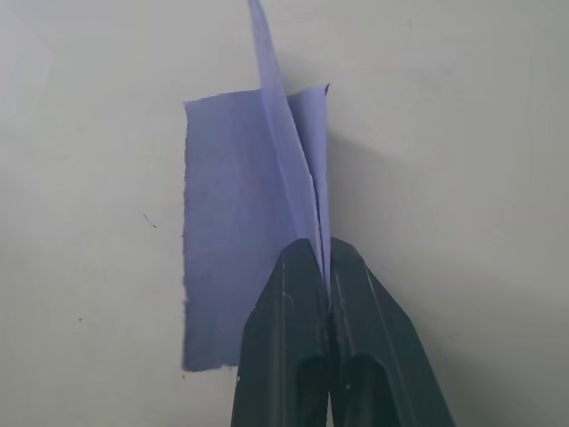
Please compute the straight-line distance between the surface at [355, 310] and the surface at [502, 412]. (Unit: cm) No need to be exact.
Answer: 5 cm
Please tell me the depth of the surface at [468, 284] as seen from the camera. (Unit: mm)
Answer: 96 mm
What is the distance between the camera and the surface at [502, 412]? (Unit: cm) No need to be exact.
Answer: 8 cm
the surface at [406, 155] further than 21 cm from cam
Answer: no
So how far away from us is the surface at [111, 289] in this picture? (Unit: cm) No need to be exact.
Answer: 11 cm
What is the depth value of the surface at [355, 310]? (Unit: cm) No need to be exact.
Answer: 7 cm
